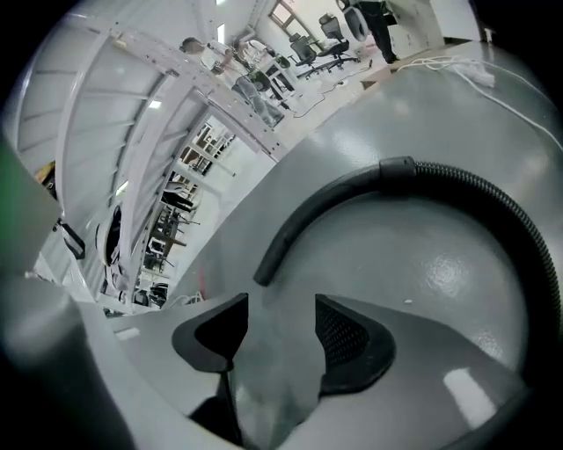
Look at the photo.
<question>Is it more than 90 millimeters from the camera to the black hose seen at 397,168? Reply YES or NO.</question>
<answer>YES</answer>
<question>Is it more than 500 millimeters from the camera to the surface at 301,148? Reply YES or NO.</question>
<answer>NO</answer>
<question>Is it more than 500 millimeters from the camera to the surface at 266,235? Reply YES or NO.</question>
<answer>NO</answer>
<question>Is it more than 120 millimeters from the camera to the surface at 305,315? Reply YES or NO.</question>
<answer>YES</answer>
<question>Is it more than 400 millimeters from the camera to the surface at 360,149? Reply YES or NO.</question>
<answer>NO</answer>
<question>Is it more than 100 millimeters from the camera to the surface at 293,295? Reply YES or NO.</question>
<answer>YES</answer>
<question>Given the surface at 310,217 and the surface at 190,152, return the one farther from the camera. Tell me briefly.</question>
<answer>The farther one is the surface at 190,152.</answer>
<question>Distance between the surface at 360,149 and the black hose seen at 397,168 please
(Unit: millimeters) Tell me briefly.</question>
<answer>I'd say 109 millimeters.</answer>
